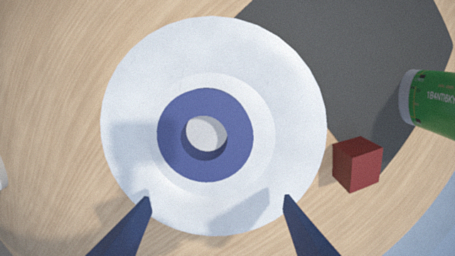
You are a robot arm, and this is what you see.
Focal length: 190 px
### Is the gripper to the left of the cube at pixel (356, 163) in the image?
Yes.

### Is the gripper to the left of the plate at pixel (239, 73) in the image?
Yes.

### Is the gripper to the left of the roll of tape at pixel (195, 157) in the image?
No.

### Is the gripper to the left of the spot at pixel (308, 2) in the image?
Yes.

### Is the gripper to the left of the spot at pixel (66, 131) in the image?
No.

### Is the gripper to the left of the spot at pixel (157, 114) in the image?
No.

